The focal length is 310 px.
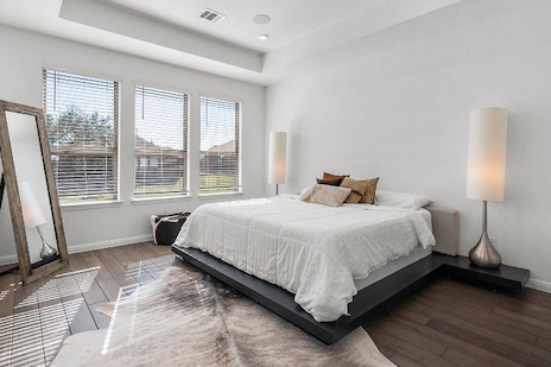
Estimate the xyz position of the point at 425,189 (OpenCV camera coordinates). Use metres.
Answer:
(1.82, 0.06, 3.87)

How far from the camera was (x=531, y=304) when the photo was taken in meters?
2.80

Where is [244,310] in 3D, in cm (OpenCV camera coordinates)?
(-26, 100, 252)

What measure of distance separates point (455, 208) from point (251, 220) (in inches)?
94.6

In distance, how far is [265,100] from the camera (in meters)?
5.92

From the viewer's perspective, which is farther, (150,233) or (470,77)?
(150,233)

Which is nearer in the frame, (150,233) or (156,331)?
(156,331)

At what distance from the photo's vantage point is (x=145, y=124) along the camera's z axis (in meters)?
4.43

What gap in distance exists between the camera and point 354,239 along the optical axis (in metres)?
2.46

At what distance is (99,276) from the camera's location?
318 centimetres

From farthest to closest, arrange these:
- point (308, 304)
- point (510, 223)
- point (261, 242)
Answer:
1. point (510, 223)
2. point (261, 242)
3. point (308, 304)

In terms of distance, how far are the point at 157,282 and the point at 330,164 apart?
300cm

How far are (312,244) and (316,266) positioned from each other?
0.53 ft

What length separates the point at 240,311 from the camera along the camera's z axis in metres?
2.50

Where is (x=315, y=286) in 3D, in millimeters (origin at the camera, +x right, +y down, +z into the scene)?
(266, 702, 2196)

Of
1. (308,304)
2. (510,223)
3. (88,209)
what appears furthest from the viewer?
(88,209)

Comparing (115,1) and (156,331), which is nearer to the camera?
(156,331)

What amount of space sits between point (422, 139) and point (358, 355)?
9.11 feet

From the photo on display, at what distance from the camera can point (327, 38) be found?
3.99m

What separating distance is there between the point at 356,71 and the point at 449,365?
3696mm

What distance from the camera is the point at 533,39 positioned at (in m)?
3.05

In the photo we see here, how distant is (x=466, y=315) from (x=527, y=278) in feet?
3.31

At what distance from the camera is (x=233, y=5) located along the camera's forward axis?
3366mm
